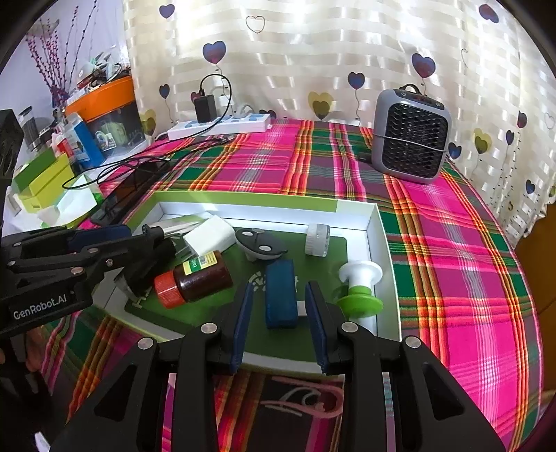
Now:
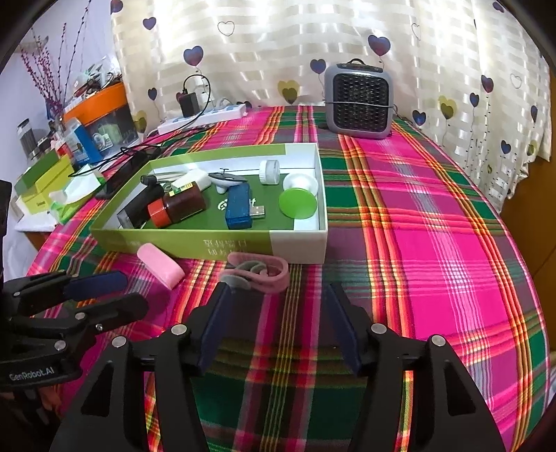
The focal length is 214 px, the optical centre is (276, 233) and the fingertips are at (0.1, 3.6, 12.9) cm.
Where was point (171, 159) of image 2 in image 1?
[182, 193]
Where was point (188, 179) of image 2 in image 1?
[206, 237]
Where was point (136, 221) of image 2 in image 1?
[138, 288]
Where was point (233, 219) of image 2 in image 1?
[276, 321]
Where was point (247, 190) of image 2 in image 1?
[291, 271]
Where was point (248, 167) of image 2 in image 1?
[285, 220]
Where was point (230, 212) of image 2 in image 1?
[270, 309]
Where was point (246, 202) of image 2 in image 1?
[291, 294]
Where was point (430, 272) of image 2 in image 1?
[470, 375]
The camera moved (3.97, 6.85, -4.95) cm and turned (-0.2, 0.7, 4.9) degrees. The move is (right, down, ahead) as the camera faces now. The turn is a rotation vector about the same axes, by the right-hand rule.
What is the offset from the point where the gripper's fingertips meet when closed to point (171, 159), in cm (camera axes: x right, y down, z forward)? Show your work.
Same point in image 1: (182, 193)
Lens distortion: too large to triangulate
Estimated depth: about 25.8 cm
Right of the camera: about -14.6 cm
Down from the camera: about -10.2 cm
Offset = (right, down, depth) - fingertips = (-14.6, -10.2, 25.8) - (0.1, 3.6, 12.9) = (-14.7, -13.8, 12.9) cm
Between the fingers? no
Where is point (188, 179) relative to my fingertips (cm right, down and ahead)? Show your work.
Same point in image 1: (206, 237)
Lens distortion: too large to triangulate
Estimated depth: about 22.8 cm
Right of the camera: about -10.2 cm
Down from the camera: about -6.2 cm
Offset = (right, down, depth) - fingertips = (-10.2, -6.2, 22.8) - (0.1, 3.6, 12.9) = (-10.3, -9.8, 9.9) cm
Between the fingers? no
